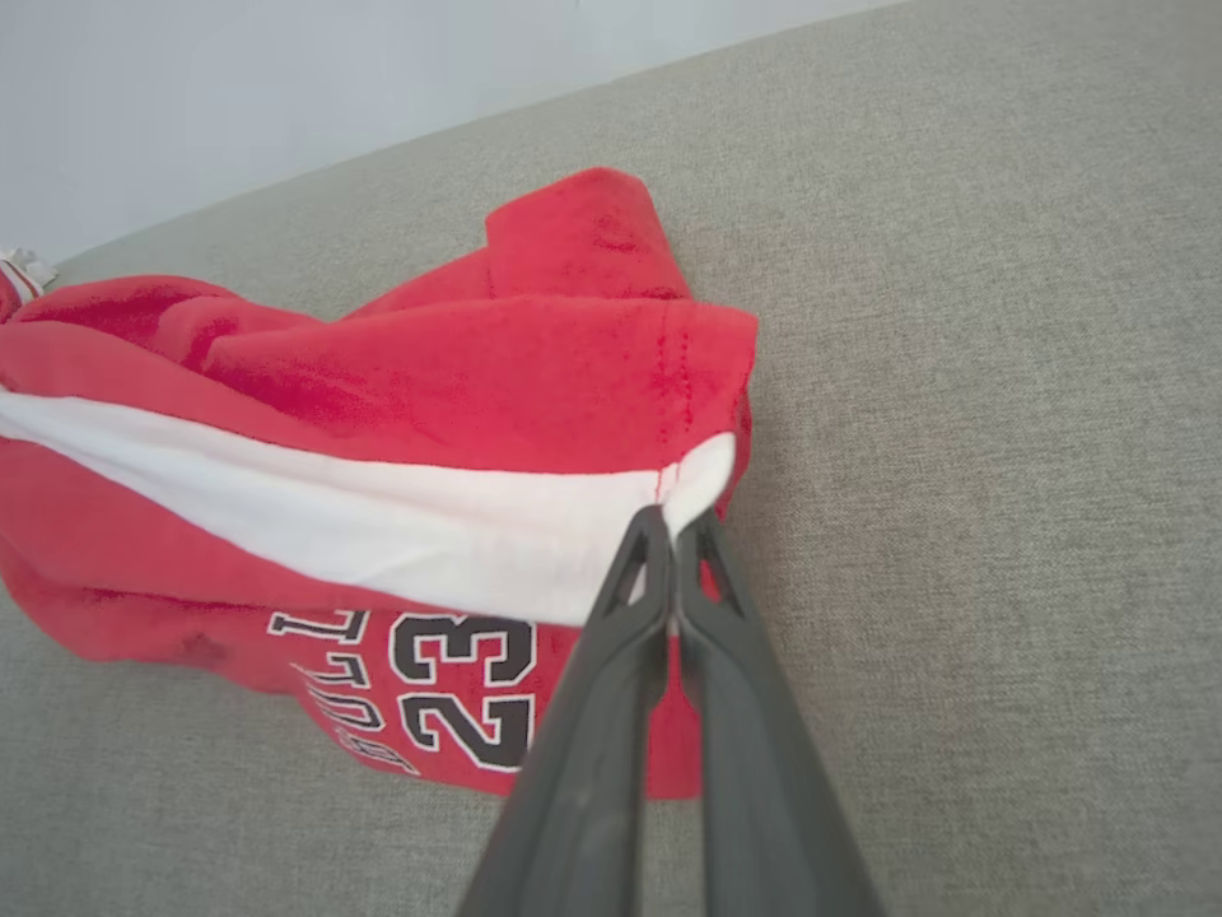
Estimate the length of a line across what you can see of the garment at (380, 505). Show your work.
Physical span ≈ 12.6 cm
Endpoints: (339, 319), (442, 779)
Span in pixels = sqrt((442 - 339)^2 + (779 - 319)^2) = 471 px
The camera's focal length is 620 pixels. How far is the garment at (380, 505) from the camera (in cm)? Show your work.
Depth = focal length * physical span / span in pixels = 620 * 12.6 / 471 = 16.6 cm
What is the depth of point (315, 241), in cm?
31.0
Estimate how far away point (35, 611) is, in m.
0.191
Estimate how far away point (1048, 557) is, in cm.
14.3
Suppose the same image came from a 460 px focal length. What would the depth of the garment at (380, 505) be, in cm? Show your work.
Depth = focal length * physical span / span in pixels = 460 * 12.6 / 471 = 12.3 cm
